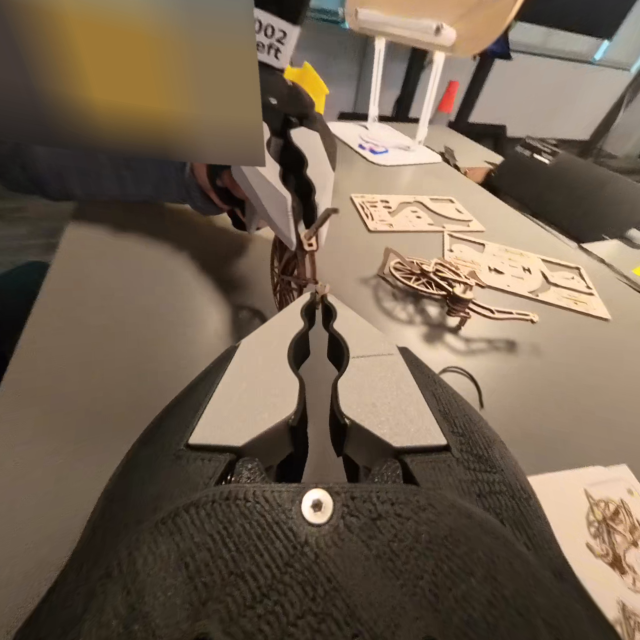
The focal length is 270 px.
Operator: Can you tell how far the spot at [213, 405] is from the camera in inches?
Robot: Approximately 2.9 in
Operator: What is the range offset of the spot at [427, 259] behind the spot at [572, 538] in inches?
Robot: Approximately 6.6 in
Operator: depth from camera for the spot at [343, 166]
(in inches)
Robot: Approximately 17.8 in
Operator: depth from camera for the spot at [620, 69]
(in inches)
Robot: Approximately 122.3 in
